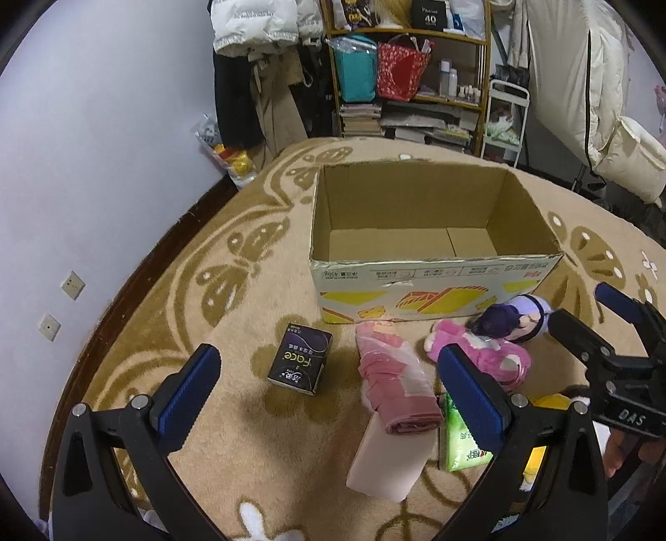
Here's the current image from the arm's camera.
Prompt: Roughly how far is the rug at column 257, row 466 from pixel column 417, row 290 in the actual scene?
[A] 101 mm [B] 46 mm [C] 221 mm [D] 486 mm
Response: [C]

Prompt: Roughly how far is pixel column 173, row 257 from pixel column 304, row 157 in the actual scene?
[A] 479 mm [B] 262 mm [C] 875 mm [D] 144 mm
Response: [C]

Prompt: Roughly how far is pixel column 376, row 100 from pixel column 411, row 294 in the actual scene?
[A] 239 mm [B] 1085 mm [C] 510 mm
Response: [B]

Prompt: Roughly how far is pixel column 188, row 165 from pixel column 365, row 333 in the actual scene?
[A] 5055 mm [B] 1189 mm [C] 2451 mm [D] 577 mm
Response: [B]

Prompt: Estimate how far from the lens pixel column 173, row 257 is.
[A] 1066 mm [B] 1825 mm
Response: [A]

